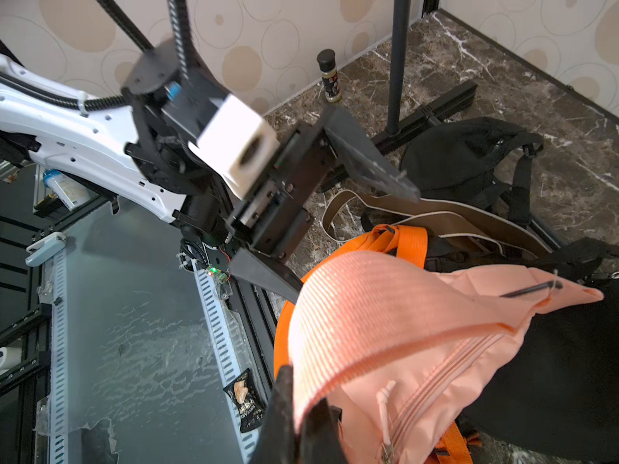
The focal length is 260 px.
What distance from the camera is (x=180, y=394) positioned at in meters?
0.47

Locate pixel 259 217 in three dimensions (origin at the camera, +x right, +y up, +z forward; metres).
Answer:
(-0.042, 0.011, 0.211)

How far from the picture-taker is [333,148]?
214 mm

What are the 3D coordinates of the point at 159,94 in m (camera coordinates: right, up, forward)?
(-0.107, 0.091, 0.179)

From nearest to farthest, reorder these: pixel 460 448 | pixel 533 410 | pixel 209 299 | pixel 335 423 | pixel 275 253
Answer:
1. pixel 335 423
2. pixel 275 253
3. pixel 533 410
4. pixel 460 448
5. pixel 209 299

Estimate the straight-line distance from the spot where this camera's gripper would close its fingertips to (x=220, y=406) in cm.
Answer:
44.4

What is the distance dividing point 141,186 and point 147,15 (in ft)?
1.11

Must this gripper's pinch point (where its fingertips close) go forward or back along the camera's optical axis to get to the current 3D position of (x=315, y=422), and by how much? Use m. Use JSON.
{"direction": "back", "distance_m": 0.027}

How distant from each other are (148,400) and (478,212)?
655 millimetres

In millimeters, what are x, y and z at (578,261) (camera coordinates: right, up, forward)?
(326, -33, 331)

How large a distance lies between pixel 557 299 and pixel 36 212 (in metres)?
1.21

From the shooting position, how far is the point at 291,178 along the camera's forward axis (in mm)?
193

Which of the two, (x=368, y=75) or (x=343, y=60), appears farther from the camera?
(x=343, y=60)

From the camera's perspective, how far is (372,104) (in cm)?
63.3

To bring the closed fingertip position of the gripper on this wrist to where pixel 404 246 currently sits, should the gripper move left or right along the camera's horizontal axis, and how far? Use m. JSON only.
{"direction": "right", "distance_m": 0.136}

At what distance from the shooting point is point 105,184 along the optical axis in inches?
14.49

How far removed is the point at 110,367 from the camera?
514 mm

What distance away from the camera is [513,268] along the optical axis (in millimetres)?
299

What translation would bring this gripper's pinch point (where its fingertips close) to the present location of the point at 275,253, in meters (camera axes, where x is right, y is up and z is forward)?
(-0.027, 0.033, 0.134)

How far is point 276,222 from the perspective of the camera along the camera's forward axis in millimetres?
216

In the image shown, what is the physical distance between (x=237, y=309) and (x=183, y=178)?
311mm

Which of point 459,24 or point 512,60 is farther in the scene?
point 459,24

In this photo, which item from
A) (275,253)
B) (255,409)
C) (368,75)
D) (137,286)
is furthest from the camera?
(368,75)

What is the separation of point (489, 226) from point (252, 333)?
0.44 meters

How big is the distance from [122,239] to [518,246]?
2.737 feet

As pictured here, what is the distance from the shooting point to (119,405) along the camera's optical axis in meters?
0.48

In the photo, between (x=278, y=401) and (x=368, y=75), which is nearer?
(x=278, y=401)
